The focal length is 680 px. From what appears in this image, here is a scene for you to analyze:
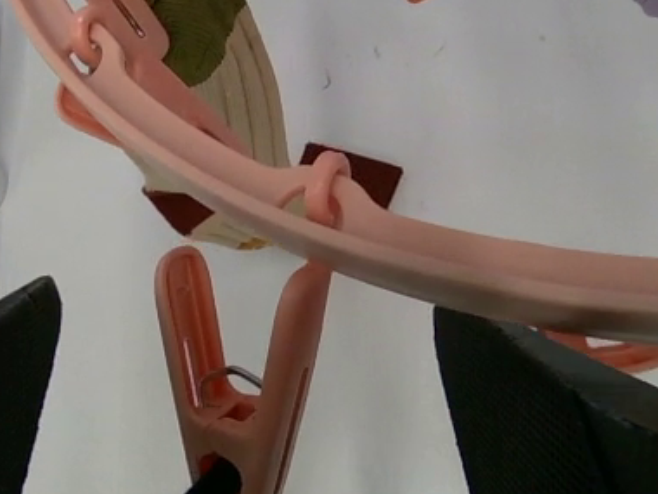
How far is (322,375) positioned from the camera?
43.6 centimetres

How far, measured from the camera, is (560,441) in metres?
0.091

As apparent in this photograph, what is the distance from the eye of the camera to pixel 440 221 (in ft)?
1.482

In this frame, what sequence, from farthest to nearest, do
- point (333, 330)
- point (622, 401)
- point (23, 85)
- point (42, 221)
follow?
point (23, 85) → point (42, 221) → point (333, 330) → point (622, 401)

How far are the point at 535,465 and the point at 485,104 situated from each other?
0.399m

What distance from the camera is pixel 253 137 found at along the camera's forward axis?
0.974 ft

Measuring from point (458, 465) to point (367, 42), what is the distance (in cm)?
29.7

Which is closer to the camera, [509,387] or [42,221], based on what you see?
[509,387]

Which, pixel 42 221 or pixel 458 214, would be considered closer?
pixel 458 214

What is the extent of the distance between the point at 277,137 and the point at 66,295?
10.24 inches

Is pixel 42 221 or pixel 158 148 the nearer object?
pixel 158 148

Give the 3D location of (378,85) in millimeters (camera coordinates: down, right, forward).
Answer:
(-116, 35, 490)

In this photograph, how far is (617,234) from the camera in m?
0.428

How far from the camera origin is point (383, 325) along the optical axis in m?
0.439

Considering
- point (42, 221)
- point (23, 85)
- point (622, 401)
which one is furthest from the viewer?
point (23, 85)

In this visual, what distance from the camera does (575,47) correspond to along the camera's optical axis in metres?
0.470

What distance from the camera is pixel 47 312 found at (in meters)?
0.135

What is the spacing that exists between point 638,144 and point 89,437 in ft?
1.332

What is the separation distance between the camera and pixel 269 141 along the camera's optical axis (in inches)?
12.06

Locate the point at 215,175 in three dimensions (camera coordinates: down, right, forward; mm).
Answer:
(-11, -17, 101)

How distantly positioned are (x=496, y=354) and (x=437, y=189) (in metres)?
0.352

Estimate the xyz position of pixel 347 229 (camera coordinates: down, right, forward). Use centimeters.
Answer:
(-0.2, 0.2, 9.4)

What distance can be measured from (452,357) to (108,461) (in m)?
0.373
